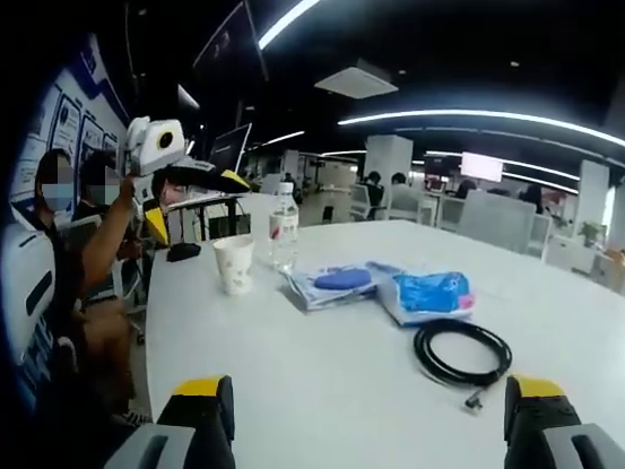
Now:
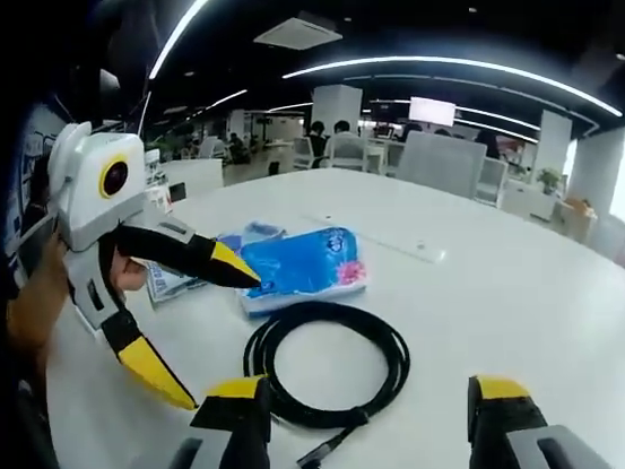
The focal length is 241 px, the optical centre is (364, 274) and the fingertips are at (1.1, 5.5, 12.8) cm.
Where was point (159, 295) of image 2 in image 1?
[312, 304]
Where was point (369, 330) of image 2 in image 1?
[483, 338]
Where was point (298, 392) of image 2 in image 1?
[452, 368]
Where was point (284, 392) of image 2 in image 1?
[449, 364]
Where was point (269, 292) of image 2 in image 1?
[415, 310]
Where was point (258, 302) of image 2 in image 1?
[409, 316]
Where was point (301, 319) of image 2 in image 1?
[439, 329]
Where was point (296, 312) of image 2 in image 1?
[437, 324]
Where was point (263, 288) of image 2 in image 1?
[411, 307]
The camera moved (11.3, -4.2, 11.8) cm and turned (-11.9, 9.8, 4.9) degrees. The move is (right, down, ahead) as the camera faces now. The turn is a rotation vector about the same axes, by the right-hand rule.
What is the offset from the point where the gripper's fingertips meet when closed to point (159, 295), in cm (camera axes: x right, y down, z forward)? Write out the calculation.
Same point in image 1: (312, 304)
Lens distortion: too large to triangulate
Estimated depth ~ 20.7 cm
Right of the camera ~ -24.4 cm
Down from the camera ~ 2.5 cm
From the fingertips = (right, down, depth) - fingertips = (-24.4, 2.5, 20.7) - (1.1, 5.5, 12.8) = (-25.5, -3.0, 7.9) cm
Would the fingertips close on that exact spot? no
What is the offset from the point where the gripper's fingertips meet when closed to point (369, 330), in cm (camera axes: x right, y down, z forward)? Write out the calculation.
Same point in image 1: (483, 338)
Lens distortion: too large to triangulate
Estimated depth ~ 22.2 cm
Right of the camera ~ 0.4 cm
Down from the camera ~ 5.3 cm
From the fingertips = (right, down, depth) - fingertips = (0.4, 5.3, 22.2) - (1.1, 5.5, 12.8) = (-0.7, -0.2, 9.4) cm
Would the fingertips close on that exact spot? no
